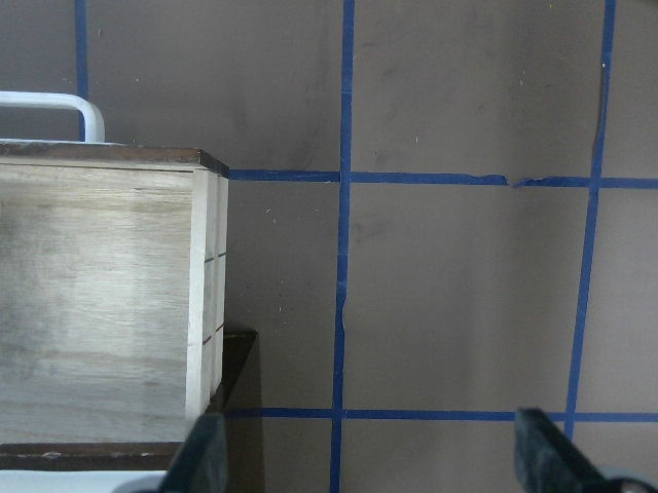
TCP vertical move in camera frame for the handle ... up
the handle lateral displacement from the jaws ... left 214 millimeters
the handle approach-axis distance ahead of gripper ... 152 millimeters
